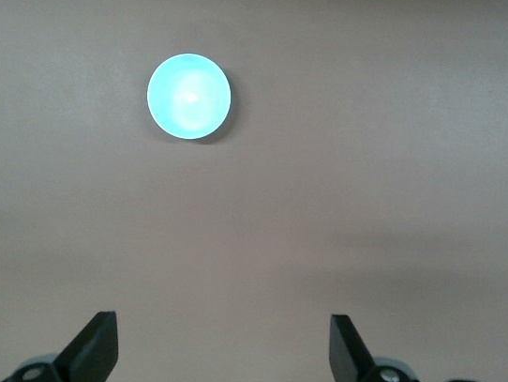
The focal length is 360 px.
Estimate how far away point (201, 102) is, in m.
0.560
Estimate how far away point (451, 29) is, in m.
0.547
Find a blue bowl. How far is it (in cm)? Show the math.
Location: (188, 94)
Edges: (188, 53), (188, 138)
Size in pixels = 138 − 53 = 85 px
Real size ≈ 12.1 cm
Depth = focal length × real size ÷ size in pixels = 360 × 12.1 ÷ 85 = 51.2 cm
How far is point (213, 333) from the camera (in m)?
0.610
